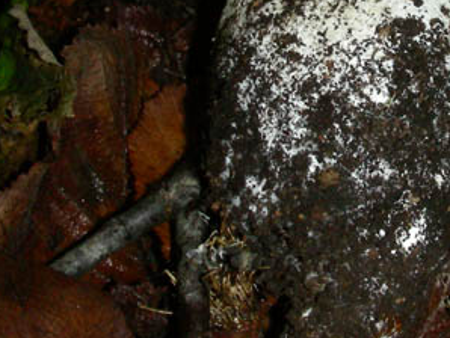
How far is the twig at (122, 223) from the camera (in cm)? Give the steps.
Edge pixels: (63, 274), (197, 175)
Real size ≈ 3.6 cm
Size in pixels = √((197 - 63)² + (274 - 175)²) = 167 px
Focal length ≈ 1160 px
Depth = focal length × real size / size in pixels = 1160 × 3.6 / 167 = 25.0 cm
